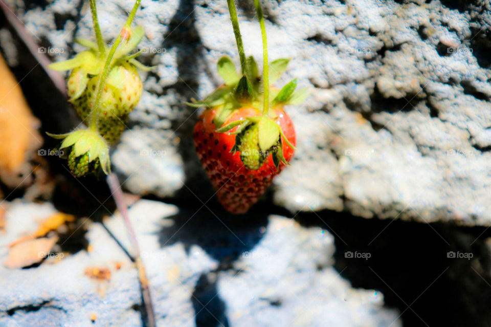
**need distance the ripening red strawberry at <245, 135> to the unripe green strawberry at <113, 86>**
approximately 3.2 cm

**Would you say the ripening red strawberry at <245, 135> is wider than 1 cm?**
yes

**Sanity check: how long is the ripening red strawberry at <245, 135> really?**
approximately 3.5 cm

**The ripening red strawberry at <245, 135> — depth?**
approximately 11.3 cm

